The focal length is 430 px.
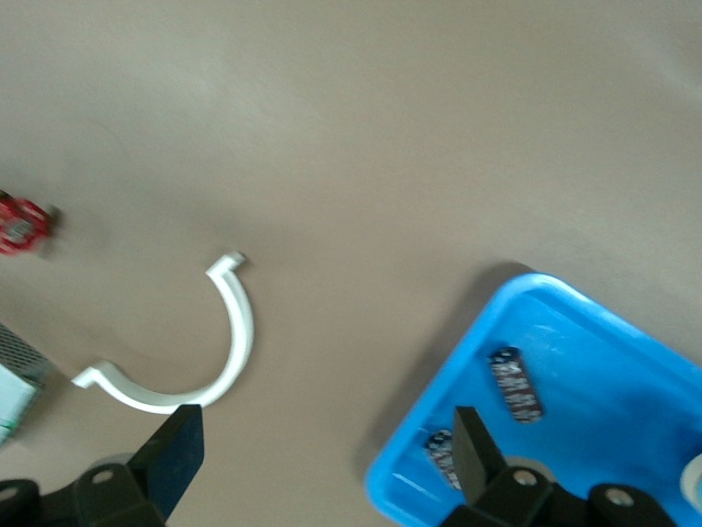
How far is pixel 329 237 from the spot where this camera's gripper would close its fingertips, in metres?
0.231

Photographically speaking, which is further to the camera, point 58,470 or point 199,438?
point 58,470

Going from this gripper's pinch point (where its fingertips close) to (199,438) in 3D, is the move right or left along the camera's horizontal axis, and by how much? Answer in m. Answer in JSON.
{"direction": "left", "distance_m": 0.044}

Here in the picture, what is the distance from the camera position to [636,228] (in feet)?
1.166

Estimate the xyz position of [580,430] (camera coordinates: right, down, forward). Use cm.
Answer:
(20.8, 14.9, 38.8)

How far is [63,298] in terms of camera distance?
1.332ft

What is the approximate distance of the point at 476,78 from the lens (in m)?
0.344

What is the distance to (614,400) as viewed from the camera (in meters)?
0.380

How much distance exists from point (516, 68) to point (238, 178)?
24.9cm

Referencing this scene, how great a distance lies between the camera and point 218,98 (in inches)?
14.27

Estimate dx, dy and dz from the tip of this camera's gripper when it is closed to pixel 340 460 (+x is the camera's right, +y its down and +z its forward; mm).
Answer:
(-3, 126, 250)

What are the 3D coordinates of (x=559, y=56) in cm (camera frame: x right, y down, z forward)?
(16.4, -16.9, 33.7)

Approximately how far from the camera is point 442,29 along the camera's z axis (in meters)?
0.340

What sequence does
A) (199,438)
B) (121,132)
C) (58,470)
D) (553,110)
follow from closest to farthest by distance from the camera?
(199,438), (553,110), (121,132), (58,470)

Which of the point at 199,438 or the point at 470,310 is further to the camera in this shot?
the point at 470,310

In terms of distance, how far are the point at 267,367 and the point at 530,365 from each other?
24.2 centimetres

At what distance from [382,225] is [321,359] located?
0.136m

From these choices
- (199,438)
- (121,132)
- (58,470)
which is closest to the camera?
(199,438)

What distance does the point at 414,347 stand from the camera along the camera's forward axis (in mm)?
389

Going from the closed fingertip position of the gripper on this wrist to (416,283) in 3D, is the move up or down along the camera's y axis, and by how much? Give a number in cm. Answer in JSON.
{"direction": "up", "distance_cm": 4.8}

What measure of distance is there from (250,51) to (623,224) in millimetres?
346

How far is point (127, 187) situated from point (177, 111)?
8.2cm

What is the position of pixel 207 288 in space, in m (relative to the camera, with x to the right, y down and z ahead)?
(-0.136, 0.018, 0.393)

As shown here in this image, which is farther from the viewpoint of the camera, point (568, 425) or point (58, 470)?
point (58, 470)

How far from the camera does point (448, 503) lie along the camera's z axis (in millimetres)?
410

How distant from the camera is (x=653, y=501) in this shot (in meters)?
0.096

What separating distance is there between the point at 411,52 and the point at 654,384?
1.172 feet
